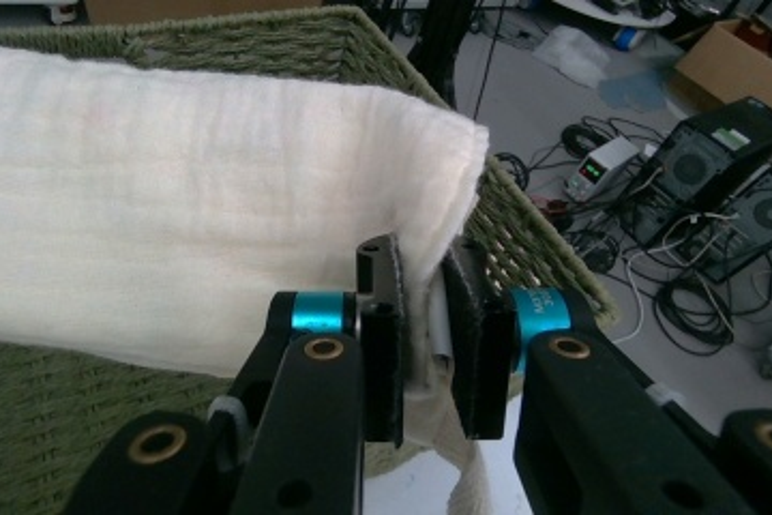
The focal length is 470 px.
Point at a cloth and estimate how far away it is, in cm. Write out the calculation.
Location: (140, 198)
Endpoints: (181, 371), (211, 74)
Size in pixels = sqrt((211 - 181)**2 + (371 - 74)**2) = 299 px
Actual size ~ 9.1 cm
Distance = focal length * actual size / size in pixels = 470 * 9.1 / 299 = 14.3 cm
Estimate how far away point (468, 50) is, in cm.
199.7
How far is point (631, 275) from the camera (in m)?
1.338
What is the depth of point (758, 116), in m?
1.290
